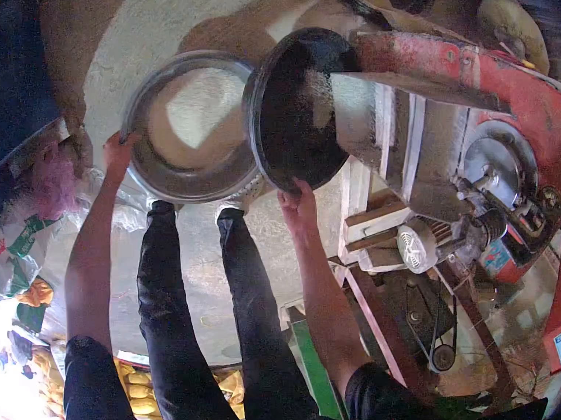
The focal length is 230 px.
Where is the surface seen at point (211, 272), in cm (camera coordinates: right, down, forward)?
(-36.1, 33.3, 111.8)

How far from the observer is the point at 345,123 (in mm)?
476

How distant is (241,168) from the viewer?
699 mm

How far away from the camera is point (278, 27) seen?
48.5 centimetres

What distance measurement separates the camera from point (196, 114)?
1.783ft

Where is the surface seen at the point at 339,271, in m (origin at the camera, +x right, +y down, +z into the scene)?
(0.379, 0.390, 1.359)

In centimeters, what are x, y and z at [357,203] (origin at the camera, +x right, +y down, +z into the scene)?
(34.4, -2.8, 96.5)

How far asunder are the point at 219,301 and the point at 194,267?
409mm

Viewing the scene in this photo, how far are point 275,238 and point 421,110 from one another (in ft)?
2.967

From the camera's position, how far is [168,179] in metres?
0.600

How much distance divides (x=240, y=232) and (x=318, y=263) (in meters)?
0.334

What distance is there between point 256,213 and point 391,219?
0.652m

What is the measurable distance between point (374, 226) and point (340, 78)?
0.759 metres

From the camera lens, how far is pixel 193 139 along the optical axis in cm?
58.3

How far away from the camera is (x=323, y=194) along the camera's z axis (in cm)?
98.1

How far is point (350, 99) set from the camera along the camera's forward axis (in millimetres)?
440

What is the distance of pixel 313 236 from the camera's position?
483mm
